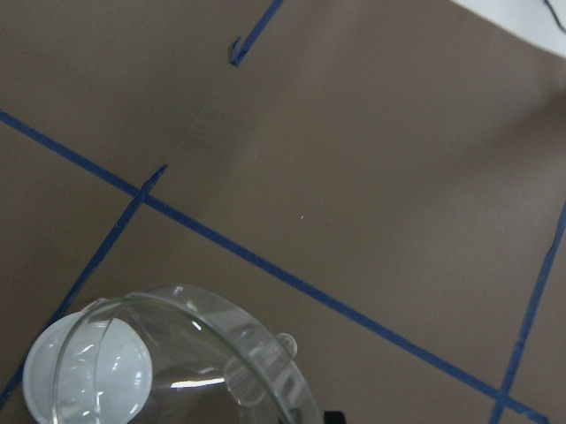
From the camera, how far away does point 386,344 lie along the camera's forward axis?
39.3 centimetres

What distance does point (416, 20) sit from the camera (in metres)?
0.484

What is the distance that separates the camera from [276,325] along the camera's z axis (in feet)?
1.270

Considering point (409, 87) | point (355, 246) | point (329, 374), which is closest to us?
point (329, 374)

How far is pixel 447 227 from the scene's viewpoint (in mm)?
426

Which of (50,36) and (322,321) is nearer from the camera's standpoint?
(322,321)

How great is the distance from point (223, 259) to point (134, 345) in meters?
0.108

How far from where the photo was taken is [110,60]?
434 millimetres

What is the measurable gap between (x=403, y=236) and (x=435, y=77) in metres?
0.192

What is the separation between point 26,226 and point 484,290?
1.476ft

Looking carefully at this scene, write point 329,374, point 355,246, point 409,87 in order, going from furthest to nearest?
1. point 409,87
2. point 355,246
3. point 329,374

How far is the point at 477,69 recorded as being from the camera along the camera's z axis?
0.476 meters

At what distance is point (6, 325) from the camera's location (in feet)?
1.199

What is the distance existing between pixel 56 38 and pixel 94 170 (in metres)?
0.156

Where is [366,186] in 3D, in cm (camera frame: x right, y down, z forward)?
(8.6, -2.9, 42.8)

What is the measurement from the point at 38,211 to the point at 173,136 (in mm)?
146

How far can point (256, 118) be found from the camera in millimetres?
434

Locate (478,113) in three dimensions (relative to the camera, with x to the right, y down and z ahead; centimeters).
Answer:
(21.9, -11.4, 46.2)

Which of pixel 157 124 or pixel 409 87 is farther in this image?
pixel 409 87

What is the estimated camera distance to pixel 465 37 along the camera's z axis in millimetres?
485

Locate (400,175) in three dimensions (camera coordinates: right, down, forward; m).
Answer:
(0.123, -0.041, 0.435)
